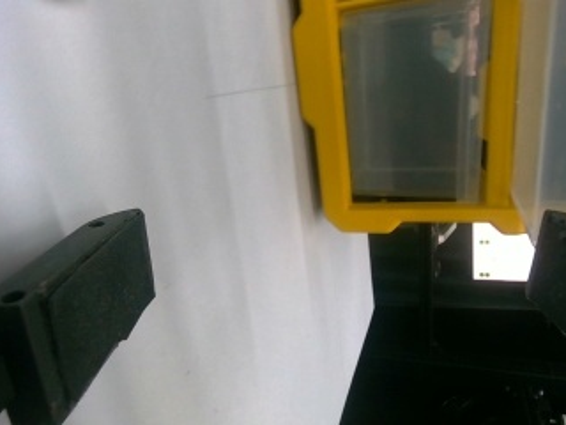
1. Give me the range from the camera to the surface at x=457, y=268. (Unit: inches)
approx. 44.9 in
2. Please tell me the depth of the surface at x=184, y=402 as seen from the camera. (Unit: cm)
approx. 13.6 cm
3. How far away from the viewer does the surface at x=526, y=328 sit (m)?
approx. 1.126 m
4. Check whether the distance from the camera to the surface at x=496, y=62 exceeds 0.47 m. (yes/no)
no
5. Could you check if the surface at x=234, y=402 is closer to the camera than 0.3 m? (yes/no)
yes
